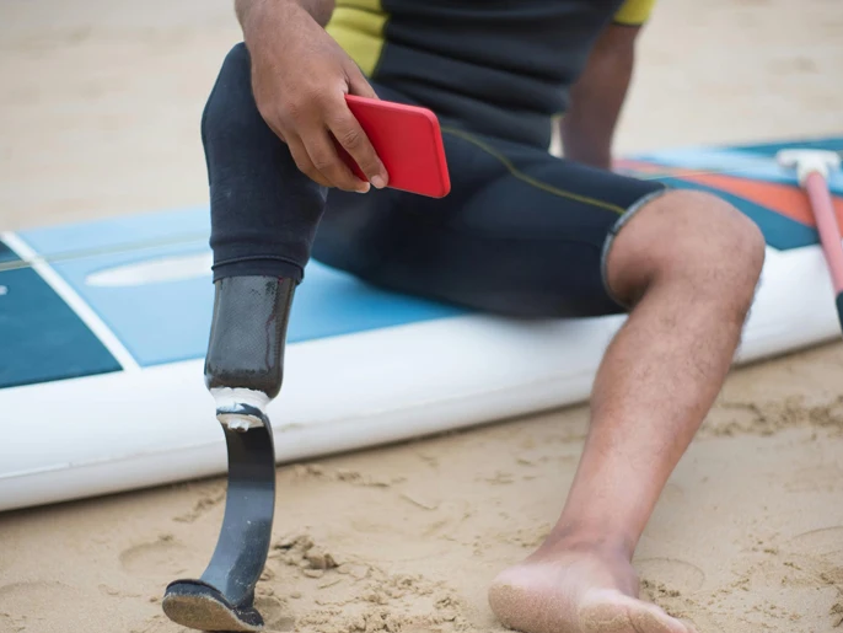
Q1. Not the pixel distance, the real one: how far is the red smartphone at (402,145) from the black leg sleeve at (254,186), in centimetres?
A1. 18.5 cm

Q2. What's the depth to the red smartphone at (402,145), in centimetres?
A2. 155.1 cm

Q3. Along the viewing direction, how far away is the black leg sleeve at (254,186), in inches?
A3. 64.4 in

